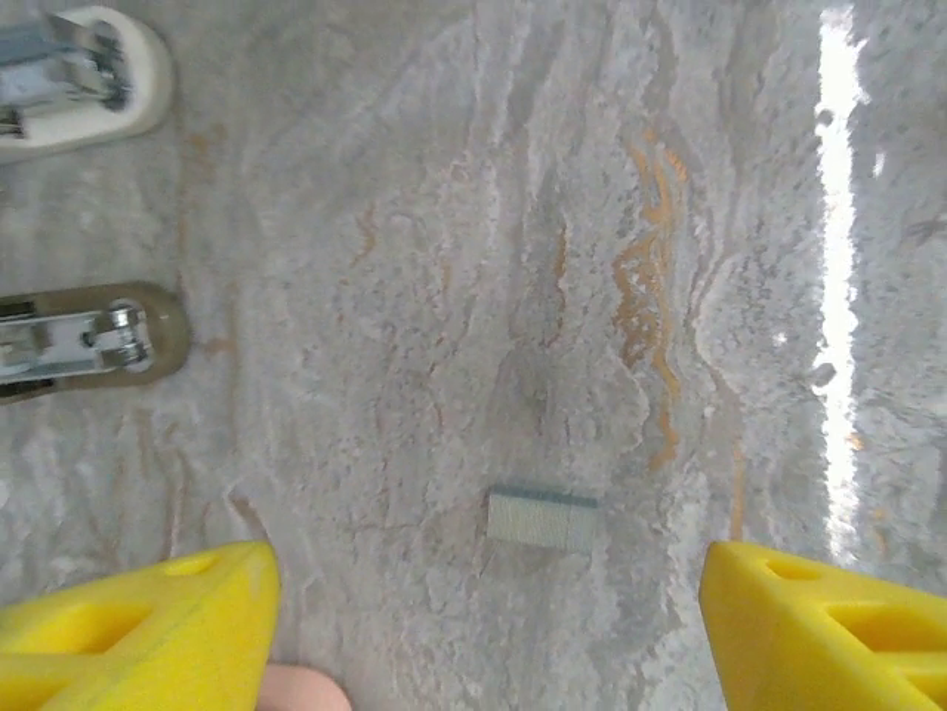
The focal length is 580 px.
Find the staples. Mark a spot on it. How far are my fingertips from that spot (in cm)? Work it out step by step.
Where the fingertips would meet: at (488, 575), depth ≈ 9.3 cm
Staples: at (543, 519), depth ≈ 14.4 cm
Ahead = object depth - fingertip depth = 14.4 - 9.3 = 5.1 cm
Right of the fingertips ≈ 1.4 cm
Down from the fingertips ≈ 0.5 cm
Distance = √(ahead² + right² + down²) = √(5.1² + 1.4² + 0.5²) = 5.3 cm
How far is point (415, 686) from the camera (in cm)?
16.9
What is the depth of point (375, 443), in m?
0.154
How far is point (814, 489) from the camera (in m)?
0.136
